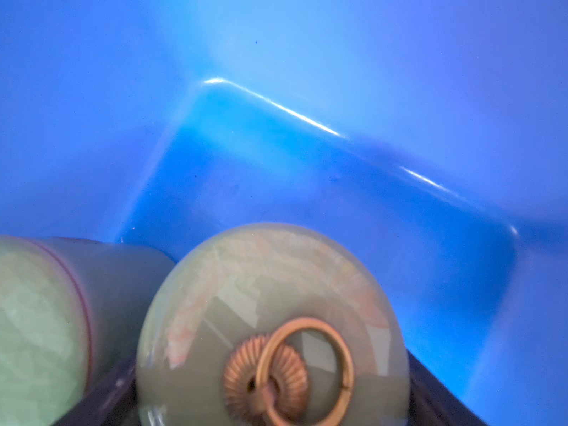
Operator: How far must the end effector travel sideways and vertically to aim directly at the green glazed tea canister located at (272, 342)? Spell it out.
Robot: Left by zero centimetres; up by three centimetres.
Operator: So how far away from us is the green glazed tea canister located at (272, 342) in this picture? Spell it out.
Robot: Six centimetres.
